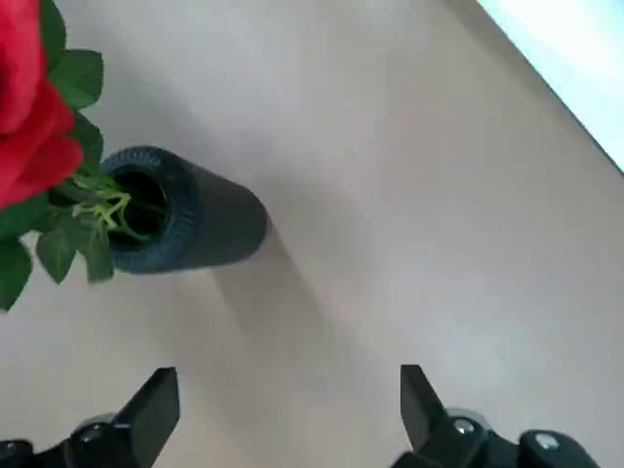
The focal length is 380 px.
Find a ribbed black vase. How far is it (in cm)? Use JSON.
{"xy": [211, 223], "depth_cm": 32.2}
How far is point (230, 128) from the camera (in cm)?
46.6
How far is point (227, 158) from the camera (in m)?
0.47
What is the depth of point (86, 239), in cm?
26.3
